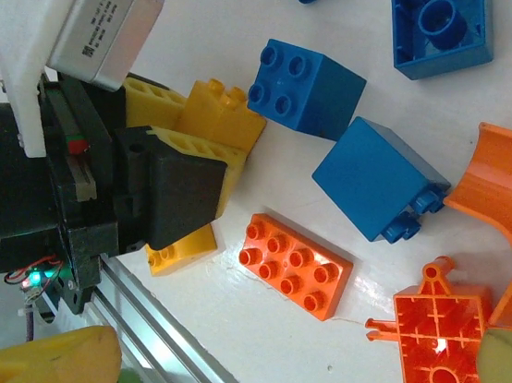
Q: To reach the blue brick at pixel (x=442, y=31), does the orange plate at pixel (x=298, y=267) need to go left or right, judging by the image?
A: right
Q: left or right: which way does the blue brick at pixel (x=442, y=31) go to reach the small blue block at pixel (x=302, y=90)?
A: left
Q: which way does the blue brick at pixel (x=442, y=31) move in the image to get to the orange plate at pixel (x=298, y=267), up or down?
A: down
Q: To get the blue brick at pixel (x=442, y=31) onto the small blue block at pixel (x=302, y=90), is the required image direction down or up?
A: down
